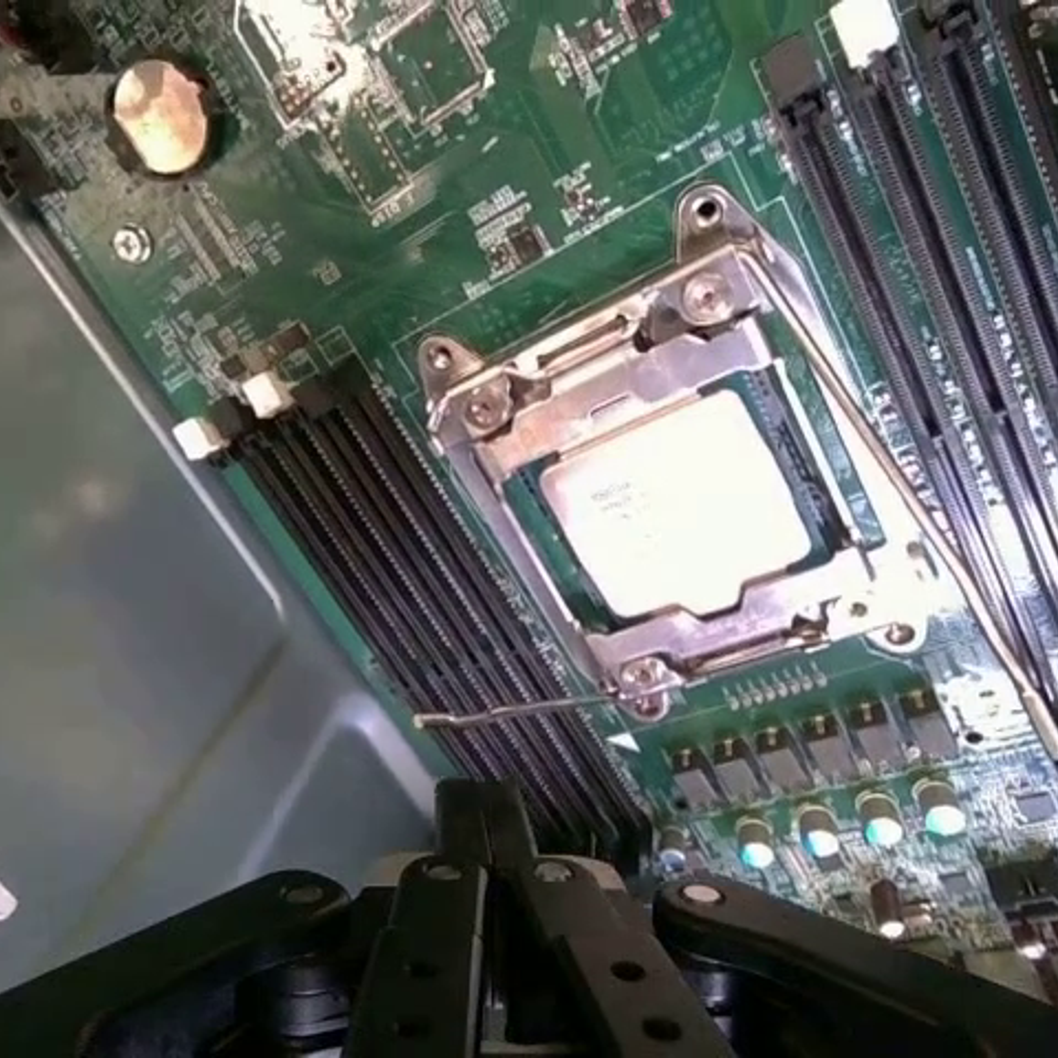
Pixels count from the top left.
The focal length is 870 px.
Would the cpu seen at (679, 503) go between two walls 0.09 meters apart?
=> yep
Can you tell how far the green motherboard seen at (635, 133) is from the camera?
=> 0.148 meters
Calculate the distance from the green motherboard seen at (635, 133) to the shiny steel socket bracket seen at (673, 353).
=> 0.038 meters
